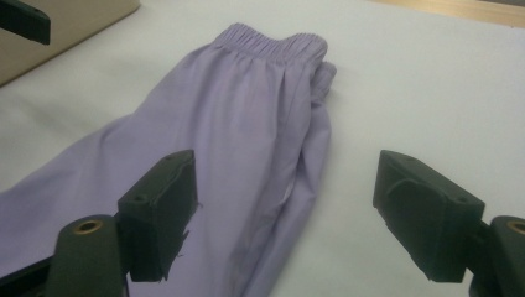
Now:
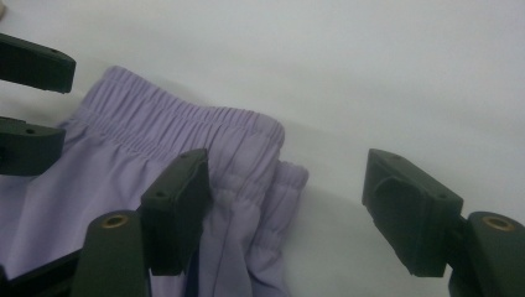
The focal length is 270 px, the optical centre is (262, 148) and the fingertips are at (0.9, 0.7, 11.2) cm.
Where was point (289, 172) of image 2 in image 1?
[327, 65]
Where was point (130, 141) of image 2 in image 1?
[245, 51]
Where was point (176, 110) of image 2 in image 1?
[268, 42]
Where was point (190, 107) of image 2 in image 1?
[275, 41]
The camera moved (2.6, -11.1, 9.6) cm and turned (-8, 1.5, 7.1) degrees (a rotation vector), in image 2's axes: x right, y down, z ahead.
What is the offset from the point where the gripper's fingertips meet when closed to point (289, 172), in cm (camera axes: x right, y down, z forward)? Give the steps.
Match in image 1: (327, 65)
Lens distortion: small
With the camera's turn undone = (327, 65) rotated by (8, -1.5, -7.1) degrees = (309, 15)
Disparity in y = 15 - 172 = -157 px
Pixels from centre = 15 - 148 = -133 px
Depth = (focal length × move down - pixels from centre × move ahead) / disparity = (270 × (-11.1) - (-133) × 9.6) / (-157) = (-2997 - (-1276.8)) / (-157) = -1720.2 / (-157) = 11.0 cm
Right of the camera = (x - centre x) × depth / focal length = (289 - 262) × 11.0 / 270 = 1.1 cm
Down from the camera = (y - centre y) × depth / focal length = (172 - 148) × 11.0 / 270 = 1.0 cm
Offset = (right, down, depth) - fingertips = (1.1, 1.0, 11.0) - (0.9, 0.7, 11.2) = (0.2, 0.3, -0.2) cm
Between the fingers? yes
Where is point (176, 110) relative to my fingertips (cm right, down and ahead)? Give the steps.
Match in image 1: (268, 42)
Lens distortion: small
With the camera's turn undone = (268, 42) rotated by (8, -1.5, -7.1) degrees = (245, -4)
Disparity in y = -4 - 110 = -114 px
Pixels from centre = -4 - 148 = -152 px
Depth = (focal length × move down - pixels from centre × move ahead) / disparity = (270 × (-11.1) - (-152) × 9.6) / (-114) = (-2997 - (-1459.2)) / (-114) = -1537.8 / (-114) = 13.5 cm
Right of the camera = (x - centre x) × depth / focal length = (176 - 262) × 13.5 / 270 = -4.3 cm
Down from the camera = (y - centre y) × depth / focal length = (110 - 148) × 13.5 / 270 = -1.9 cm
Offset = (right, down, depth) - fingertips = (-4.3, -1.9, 13.5) - (0.9, 0.7, 11.2) = (-5.2, -2.6, 2.3) cm
Between the fingers? no
